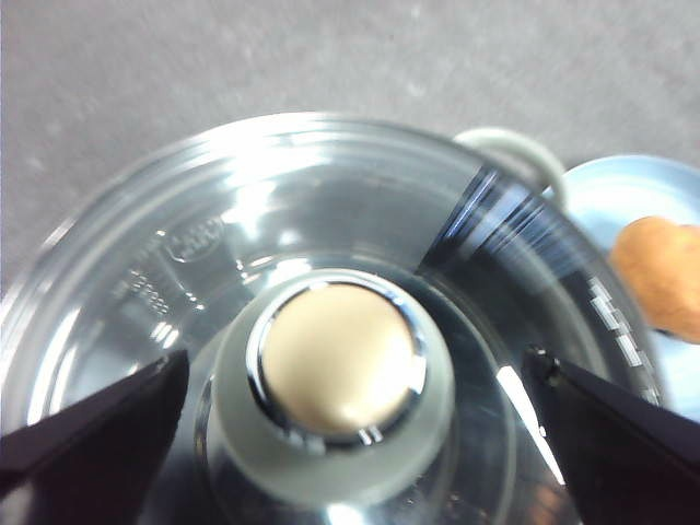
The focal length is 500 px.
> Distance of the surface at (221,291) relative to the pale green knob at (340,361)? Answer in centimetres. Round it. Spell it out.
Thirteen centimetres.
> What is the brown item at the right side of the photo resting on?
The brown item is resting on a plate.
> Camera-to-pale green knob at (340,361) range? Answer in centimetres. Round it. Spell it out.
Thirteen centimetres.
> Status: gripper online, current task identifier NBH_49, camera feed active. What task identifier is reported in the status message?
NBH_49
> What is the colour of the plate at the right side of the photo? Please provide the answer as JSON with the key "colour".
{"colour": "light blue"}
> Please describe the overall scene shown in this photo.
The photo shows a close view from above of a transparent lid with a rounded knob at its centre, resting over a grey surface. Dark gripper fingers extend in from the lower left and lower right, on either side of the knob. A plate holding a brown item is partly visible at the right.
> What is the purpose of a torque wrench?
A torque wrench is used to tighten a fastener to a specified torque.
